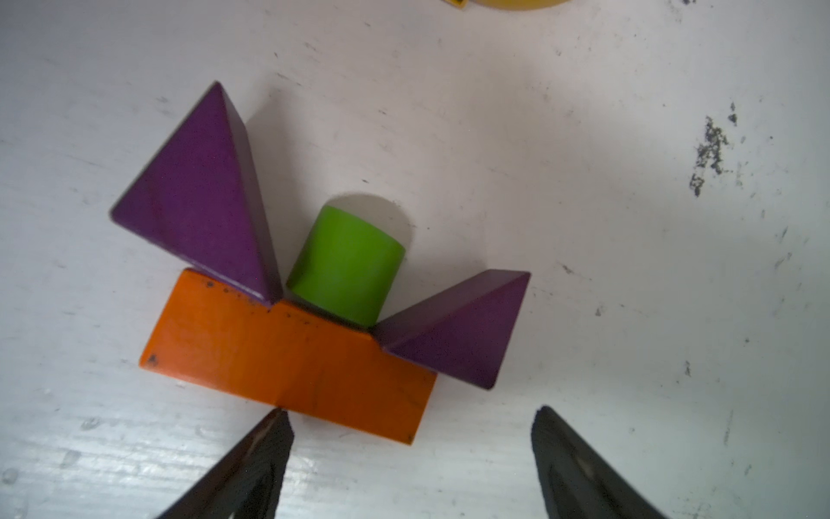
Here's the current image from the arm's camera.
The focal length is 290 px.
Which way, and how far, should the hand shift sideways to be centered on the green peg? left by 1 in
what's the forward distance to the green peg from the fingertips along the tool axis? about 1 in
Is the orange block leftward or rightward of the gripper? left
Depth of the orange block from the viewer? about 4 in
